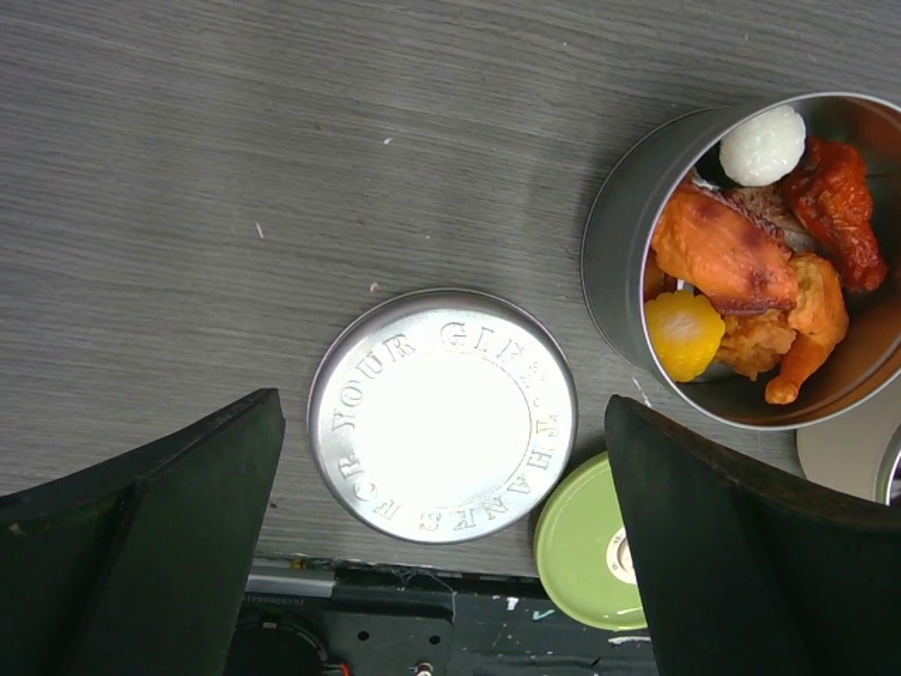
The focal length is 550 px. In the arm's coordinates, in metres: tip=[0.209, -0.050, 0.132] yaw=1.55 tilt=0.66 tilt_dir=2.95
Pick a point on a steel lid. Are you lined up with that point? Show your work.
Steel lid: pixel (442, 411)
Going straight down, the gripper lands at: (415, 324)
Gap right in the picture ≈ 0.013 m
Gap up in the picture ≈ -0.043 m
Picture right, in the arm's axes = (cos(yaw), sin(yaw)) = (cos(1.55), sin(1.55)) = (0.021, 1.000)
Picture up, in the arm's axes = (-sin(yaw), cos(yaw)) = (-1.000, 0.021)
Move = gap right × picture right + gap up × picture up = 0.013 × (0.021, 1.000) + (-0.043) × (-1.000, 0.021) = (0.043, 0.012) m
New position = tip + move = (0.209, -0.050) + (0.043, 0.012) = (0.252, -0.038) m
Length of the move = √(0.043² + 0.012²) = 0.045 m
Lined up (within 0.02 m)? 0.045 ≥ 0.02, so no
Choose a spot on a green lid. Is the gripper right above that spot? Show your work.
Green lid: pixel (583, 559)
Going straight down, the gripper lands at: (415, 324)
Gap right in the picture ≈ 0.091 m
Gap up in the picture ≈ -0.134 m
Picture right, in the arm's axes = (cos(yaw), sin(yaw)) = (cos(1.55), sin(1.55)) = (0.021, 1.000)
Picture up, in the arm's axes = (-sin(yaw), cos(yaw)) = (-1.000, 0.021)
Move = gap right × picture right + gap up × picture up = 0.091 × (0.021, 1.000) + (-0.134) × (-1.000, 0.021) = (0.136, 0.088) m
New position = tip + move = (0.209, -0.050) + (0.136, 0.088) = (0.345, 0.038) m
Length of the move = √(0.136² + 0.088²) = 0.162 m
Lined up (within 0.02 m)? 0.162 ≥ 0.02, so no
